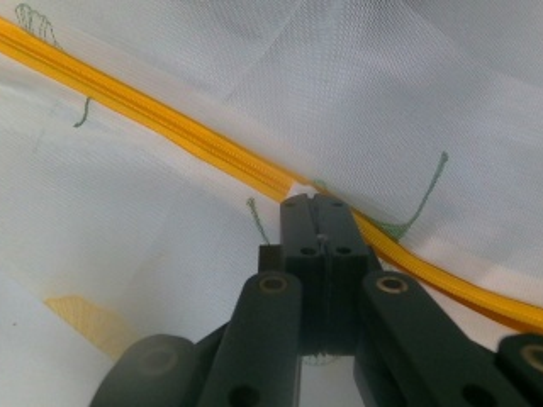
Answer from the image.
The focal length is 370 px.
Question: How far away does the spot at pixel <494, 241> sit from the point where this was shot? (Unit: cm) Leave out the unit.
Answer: 10.1

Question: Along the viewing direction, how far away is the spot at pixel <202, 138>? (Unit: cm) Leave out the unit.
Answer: 14.4

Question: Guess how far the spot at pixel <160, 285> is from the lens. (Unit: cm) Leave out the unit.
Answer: 14.0

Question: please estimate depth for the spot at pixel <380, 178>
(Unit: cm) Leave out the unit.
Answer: 12.3

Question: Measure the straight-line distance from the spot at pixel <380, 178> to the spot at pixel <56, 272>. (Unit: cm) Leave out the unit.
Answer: 14.4

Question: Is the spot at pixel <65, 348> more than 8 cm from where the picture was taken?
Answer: yes

